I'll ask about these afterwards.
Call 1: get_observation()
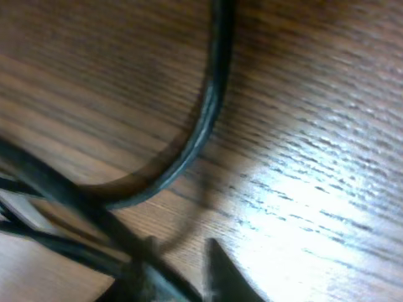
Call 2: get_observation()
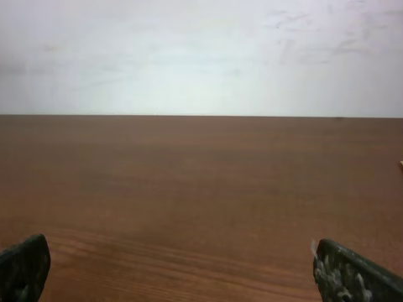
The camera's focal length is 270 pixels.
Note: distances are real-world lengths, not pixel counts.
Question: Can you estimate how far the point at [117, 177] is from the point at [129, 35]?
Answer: 12.9 inches.

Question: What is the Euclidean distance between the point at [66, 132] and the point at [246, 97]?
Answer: 16.5 inches.

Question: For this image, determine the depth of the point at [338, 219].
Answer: 13.2 inches.

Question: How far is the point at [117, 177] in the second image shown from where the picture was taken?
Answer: 17.4 inches.

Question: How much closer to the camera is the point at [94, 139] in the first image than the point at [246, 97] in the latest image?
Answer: 19.8 inches.

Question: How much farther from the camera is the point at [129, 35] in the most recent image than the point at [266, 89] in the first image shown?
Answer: 20.0 inches.

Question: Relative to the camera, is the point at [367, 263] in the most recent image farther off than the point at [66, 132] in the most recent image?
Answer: No.

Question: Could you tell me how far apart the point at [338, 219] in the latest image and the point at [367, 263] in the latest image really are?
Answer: 11.4 inches.

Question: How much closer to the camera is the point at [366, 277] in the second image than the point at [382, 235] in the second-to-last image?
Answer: 0.8 inches.

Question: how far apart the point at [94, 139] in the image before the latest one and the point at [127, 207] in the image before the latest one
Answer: 1.3 inches.

